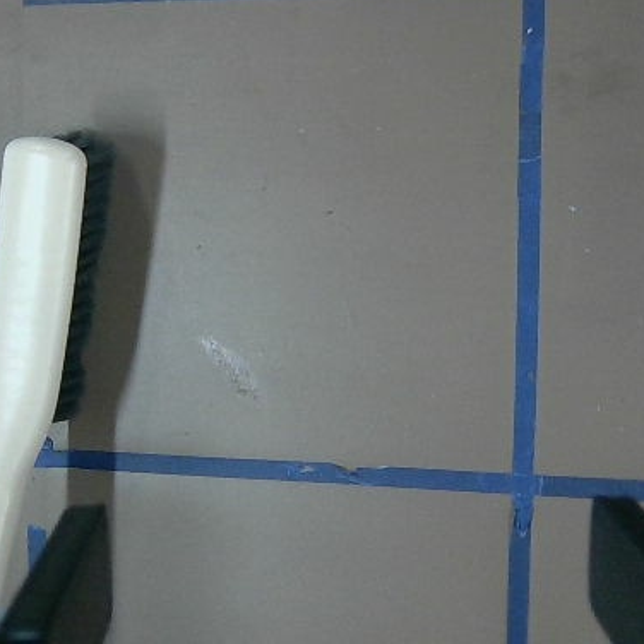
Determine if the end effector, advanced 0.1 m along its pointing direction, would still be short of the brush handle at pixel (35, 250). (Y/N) Y
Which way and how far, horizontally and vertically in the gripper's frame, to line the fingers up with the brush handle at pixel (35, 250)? To center the brush handle at pixel (35, 250) on the tool axis, the gripper moves 12.0 cm left and 2.9 cm up.
